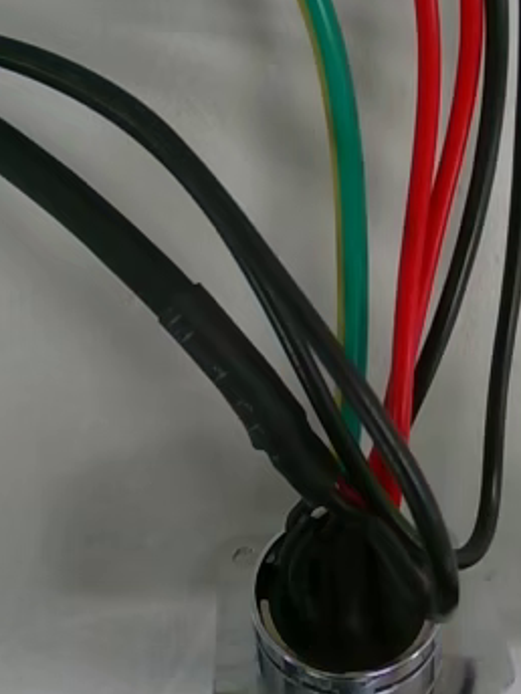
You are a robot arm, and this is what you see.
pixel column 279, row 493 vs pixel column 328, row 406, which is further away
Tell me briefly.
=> I'd go with pixel column 279, row 493.
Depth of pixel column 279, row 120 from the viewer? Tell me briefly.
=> Roughly 10.0 cm.
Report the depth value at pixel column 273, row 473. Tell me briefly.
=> Around 11.5 cm.
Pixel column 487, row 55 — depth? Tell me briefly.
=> Approximately 9.2 cm.
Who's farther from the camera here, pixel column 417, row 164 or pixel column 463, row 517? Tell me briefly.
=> I think pixel column 463, row 517.
